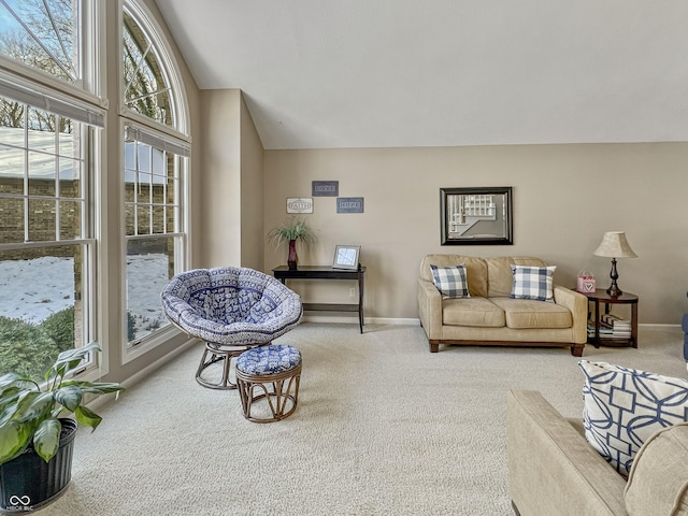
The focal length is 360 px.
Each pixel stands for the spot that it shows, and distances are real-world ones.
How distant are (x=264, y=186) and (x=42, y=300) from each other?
9.80 ft

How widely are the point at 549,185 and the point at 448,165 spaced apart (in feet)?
4.16

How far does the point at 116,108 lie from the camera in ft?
8.91

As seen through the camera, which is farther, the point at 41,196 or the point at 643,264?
the point at 643,264

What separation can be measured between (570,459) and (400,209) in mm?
3878

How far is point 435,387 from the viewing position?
2.85 meters

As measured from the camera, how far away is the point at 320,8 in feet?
10.1

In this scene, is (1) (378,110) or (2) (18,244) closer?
(2) (18,244)

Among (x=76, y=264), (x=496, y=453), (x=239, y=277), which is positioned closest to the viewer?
(x=496, y=453)

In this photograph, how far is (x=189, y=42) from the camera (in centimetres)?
346

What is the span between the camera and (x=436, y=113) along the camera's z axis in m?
4.12

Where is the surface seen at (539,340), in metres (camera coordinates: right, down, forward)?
(1.91, 0.81, 3.56)

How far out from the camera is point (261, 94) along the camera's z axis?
3979mm

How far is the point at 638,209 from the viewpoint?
446 cm

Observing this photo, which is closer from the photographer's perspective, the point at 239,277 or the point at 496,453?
the point at 496,453

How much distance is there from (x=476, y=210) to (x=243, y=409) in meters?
3.60

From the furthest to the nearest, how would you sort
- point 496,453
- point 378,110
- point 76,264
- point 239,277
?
point 378,110 > point 239,277 > point 76,264 > point 496,453

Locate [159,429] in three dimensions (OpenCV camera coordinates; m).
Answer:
(-1.14, 1.06, 2.25)

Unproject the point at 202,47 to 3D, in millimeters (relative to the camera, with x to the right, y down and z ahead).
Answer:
(-1360, -2022, 3494)

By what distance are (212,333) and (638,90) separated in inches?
184

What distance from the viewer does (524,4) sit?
299cm

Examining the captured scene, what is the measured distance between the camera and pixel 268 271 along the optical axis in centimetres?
491

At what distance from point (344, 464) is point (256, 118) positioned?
12.6ft
